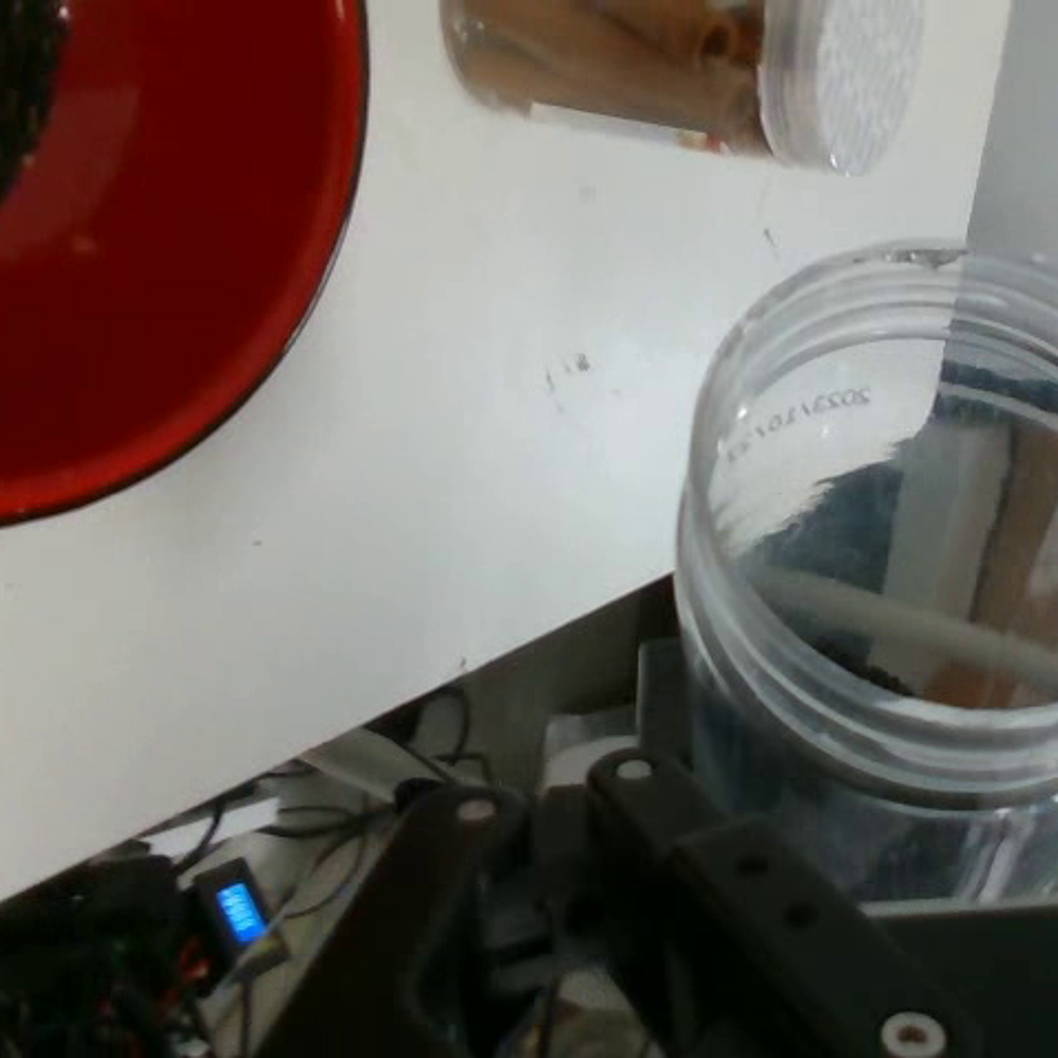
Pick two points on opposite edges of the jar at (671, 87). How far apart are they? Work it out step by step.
Physical span ≈ 12.7 cm
Edge pixels: (467, 87), (911, 87)
Apparent span = 911 − 467 = 444 px
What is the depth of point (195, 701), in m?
0.37
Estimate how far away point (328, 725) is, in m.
0.42
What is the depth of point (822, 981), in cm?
9.7
